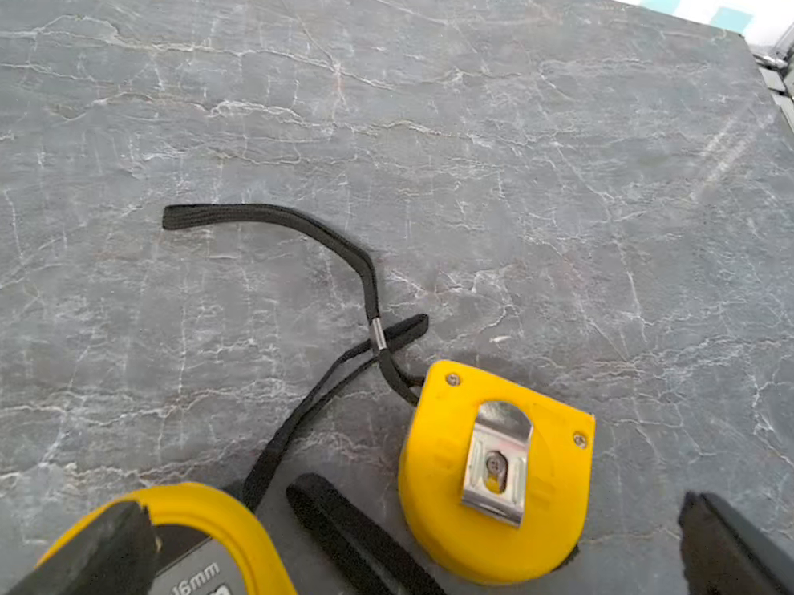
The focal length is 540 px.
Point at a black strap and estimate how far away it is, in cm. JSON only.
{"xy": [334, 520], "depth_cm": 16.2}
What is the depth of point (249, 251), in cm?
21.2
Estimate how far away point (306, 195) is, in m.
0.23
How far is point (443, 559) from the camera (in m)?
0.15
